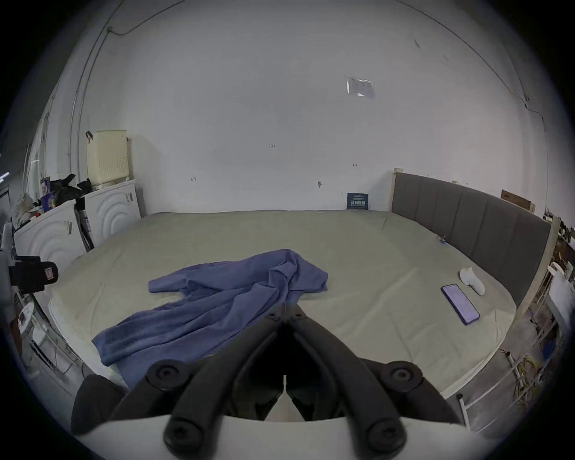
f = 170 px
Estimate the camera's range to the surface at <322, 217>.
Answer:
About 1039 mm.
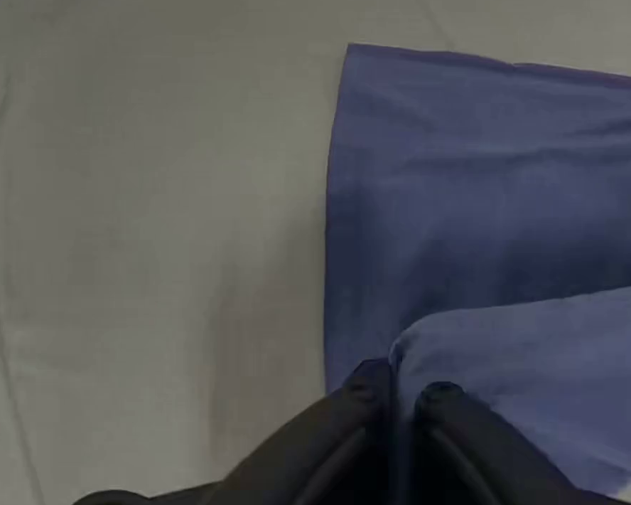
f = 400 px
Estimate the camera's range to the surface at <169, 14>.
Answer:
About 366 mm.
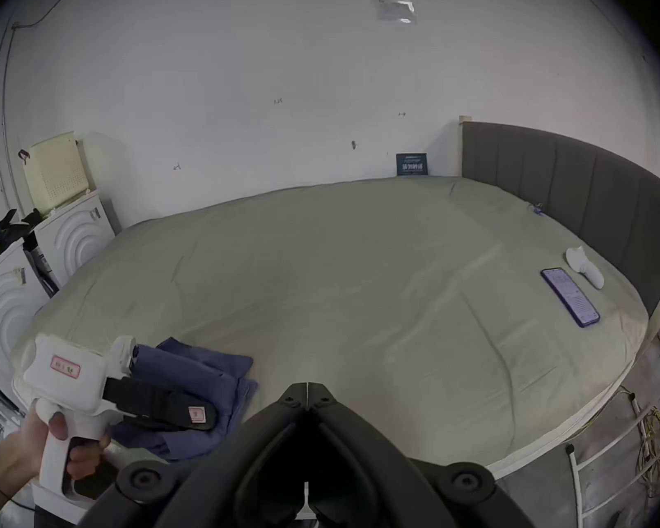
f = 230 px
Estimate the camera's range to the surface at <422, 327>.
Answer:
About 314 mm.
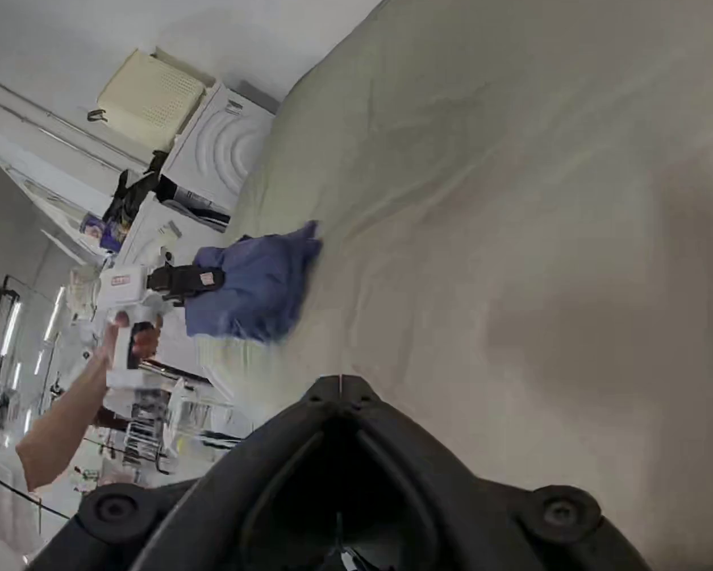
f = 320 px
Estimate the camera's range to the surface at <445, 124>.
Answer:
About 273 mm.
